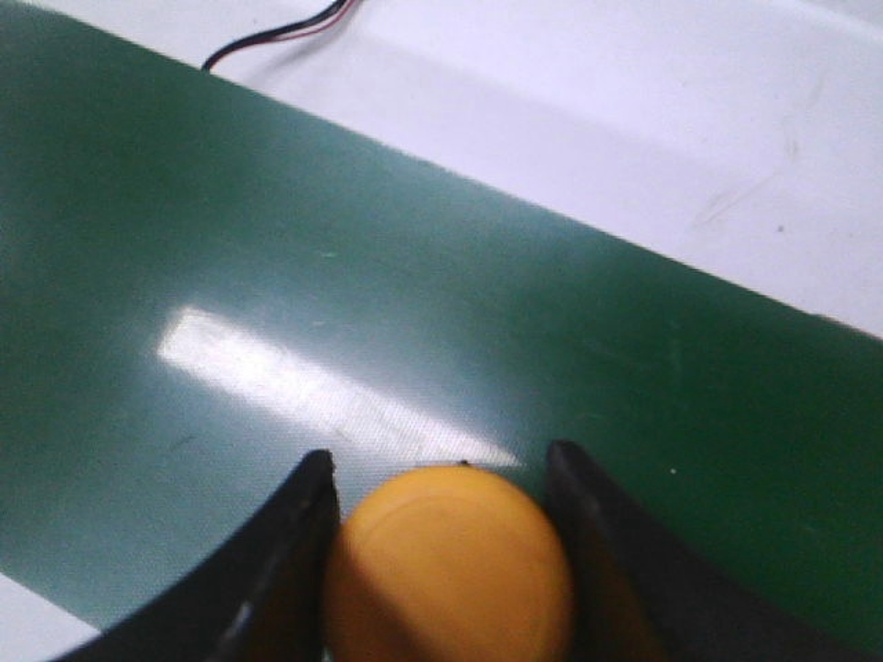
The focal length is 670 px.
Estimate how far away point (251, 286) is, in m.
0.18
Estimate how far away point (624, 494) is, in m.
0.10
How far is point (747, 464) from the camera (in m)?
0.16
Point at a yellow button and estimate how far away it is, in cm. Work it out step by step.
Pixel: (449, 571)
Endpoints: (329, 564), (566, 564)
Apparent span = 566 - 329 = 237 px
True span ≈ 3.4 cm
Depth = focal length × true span / apparent span = 670 × 3.4 / 237 = 9.6 cm
